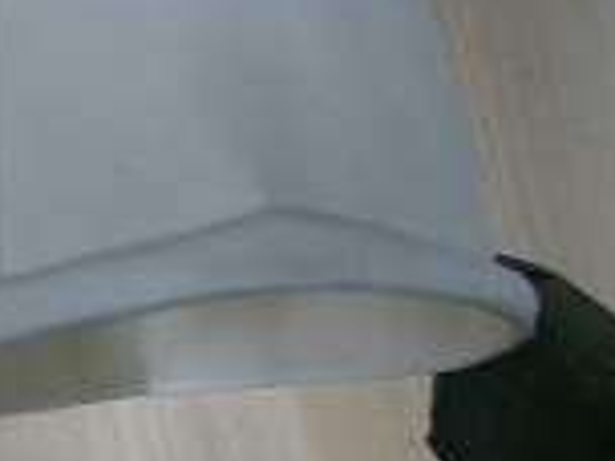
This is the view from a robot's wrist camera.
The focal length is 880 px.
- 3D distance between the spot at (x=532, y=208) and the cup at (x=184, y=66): 13 cm
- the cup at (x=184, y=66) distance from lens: 6 cm
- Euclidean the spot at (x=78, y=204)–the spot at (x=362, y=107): 2 cm
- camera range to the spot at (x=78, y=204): 6 cm
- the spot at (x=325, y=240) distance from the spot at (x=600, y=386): 3 cm
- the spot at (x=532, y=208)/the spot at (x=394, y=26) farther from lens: the spot at (x=532, y=208)
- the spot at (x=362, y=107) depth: 7 cm
